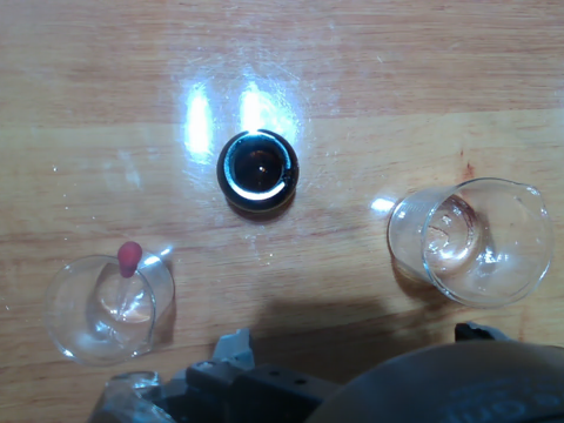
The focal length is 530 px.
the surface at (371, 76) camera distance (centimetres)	42.7
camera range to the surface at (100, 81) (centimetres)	41.8
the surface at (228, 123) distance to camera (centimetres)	42.3
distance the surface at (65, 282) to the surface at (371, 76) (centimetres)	29.5
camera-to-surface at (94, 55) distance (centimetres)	41.7
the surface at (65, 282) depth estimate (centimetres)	42.0
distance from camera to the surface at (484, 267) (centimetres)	43.2
